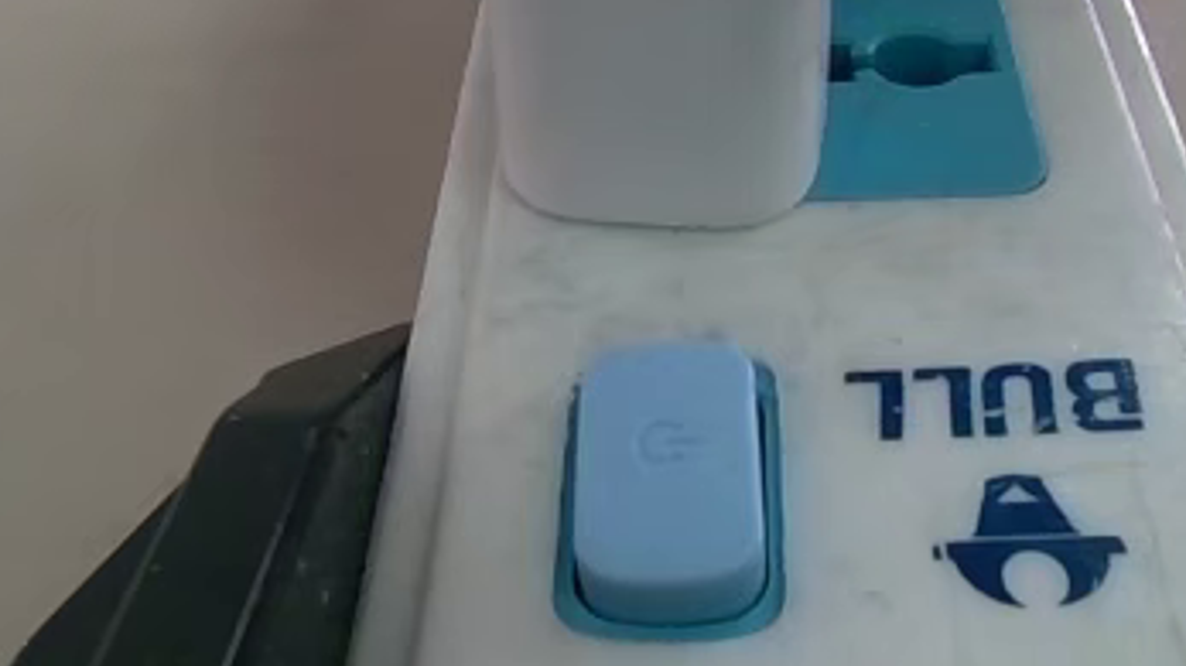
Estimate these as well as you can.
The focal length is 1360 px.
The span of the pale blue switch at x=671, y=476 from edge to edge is 1.1 cm.
